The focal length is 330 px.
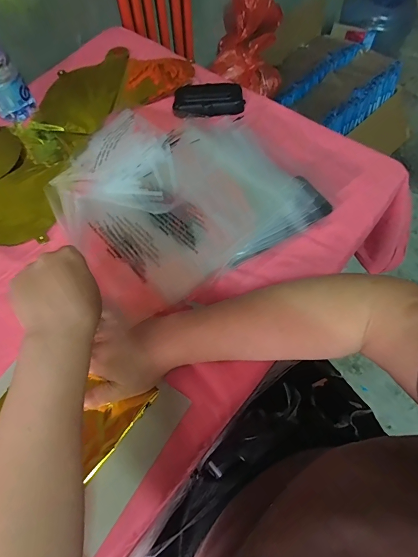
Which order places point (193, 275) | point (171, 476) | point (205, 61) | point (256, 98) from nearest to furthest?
point (171, 476) < point (193, 275) < point (256, 98) < point (205, 61)

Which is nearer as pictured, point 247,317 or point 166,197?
point 247,317

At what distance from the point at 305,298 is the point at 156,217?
225 millimetres

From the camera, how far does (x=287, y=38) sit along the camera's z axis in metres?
1.059

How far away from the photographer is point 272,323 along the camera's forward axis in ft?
1.017

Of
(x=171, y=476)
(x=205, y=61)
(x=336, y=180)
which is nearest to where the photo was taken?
(x=171, y=476)

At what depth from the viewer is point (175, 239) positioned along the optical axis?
1.338ft

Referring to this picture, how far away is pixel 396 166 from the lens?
1.445 feet

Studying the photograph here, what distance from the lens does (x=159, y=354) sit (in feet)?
1.043

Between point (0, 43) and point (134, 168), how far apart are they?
29.9cm

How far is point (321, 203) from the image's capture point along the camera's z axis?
409 millimetres

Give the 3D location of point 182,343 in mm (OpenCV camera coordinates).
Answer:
(-26, 63, 322)

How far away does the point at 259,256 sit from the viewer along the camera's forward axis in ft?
1.305

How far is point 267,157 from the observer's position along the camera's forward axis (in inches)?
18.47

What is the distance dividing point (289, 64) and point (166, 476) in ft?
3.992

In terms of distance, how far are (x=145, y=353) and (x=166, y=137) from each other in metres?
0.323

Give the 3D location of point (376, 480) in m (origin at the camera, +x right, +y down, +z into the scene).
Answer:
(0.108, 0.131, 0.213)

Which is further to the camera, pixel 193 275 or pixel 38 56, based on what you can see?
pixel 38 56

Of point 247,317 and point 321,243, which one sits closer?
point 247,317

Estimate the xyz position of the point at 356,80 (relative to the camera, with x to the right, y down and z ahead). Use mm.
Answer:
(446, -600, 998)

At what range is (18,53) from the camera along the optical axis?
0.530 metres

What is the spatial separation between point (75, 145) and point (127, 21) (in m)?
0.351

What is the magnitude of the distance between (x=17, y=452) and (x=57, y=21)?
646 mm
